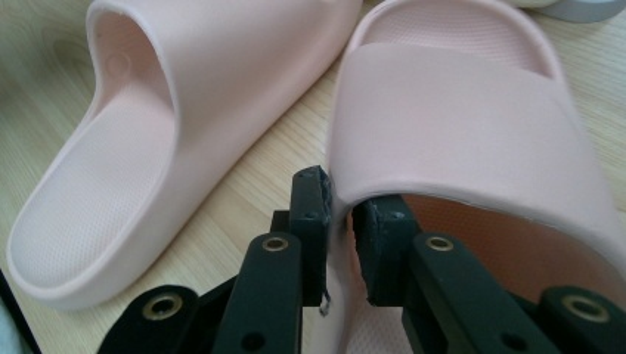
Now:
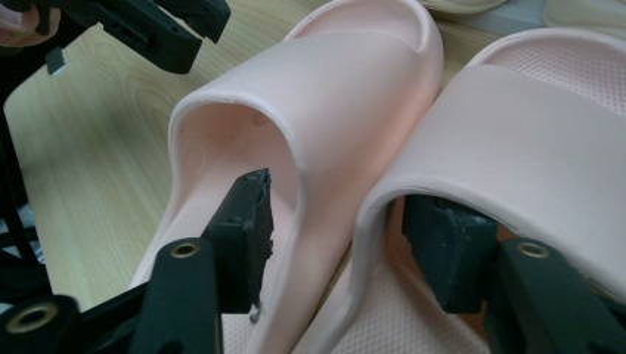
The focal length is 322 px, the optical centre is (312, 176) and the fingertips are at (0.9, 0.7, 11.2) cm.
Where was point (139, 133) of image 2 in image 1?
[60, 82]
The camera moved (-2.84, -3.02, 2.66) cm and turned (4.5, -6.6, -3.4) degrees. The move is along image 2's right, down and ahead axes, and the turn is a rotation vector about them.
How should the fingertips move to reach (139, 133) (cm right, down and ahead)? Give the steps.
Match in image 1: (60, 82)
Lens distortion: small
With the camera's turn undone = (60, 82) rotated by (-4.5, 6.6, 3.4) degrees = (124, 103)
Parallax in y = 103 − 133 = -30 px
Pixels from centre = 103 − 176 = -73 px
Depth = (focal length × move down − pixels from centre × move ahead) / parallax = (322 × (-3.02) − (-73) × 2.66) / (-30) = (-972.44 − (-194.18)) / (-30) = -778.26 / (-30) = 25.9 cm
Right of the camera = (x − centre x) × depth / focal length = (139 − 312) × 25.9 / 322 = -13.9 cm
Down from the camera = (y − centre y) × depth / focal length = (133 − 176) × 25.9 / 322 = -3.5 cm
From the fingertips = (right, down, depth) − fingertips = (-13.9, -3.5, 25.9) − (0.9, 0.7, 11.2) = (-14.8, -4.2, 14.7) cm
Would the fingertips close on that exact spot? no
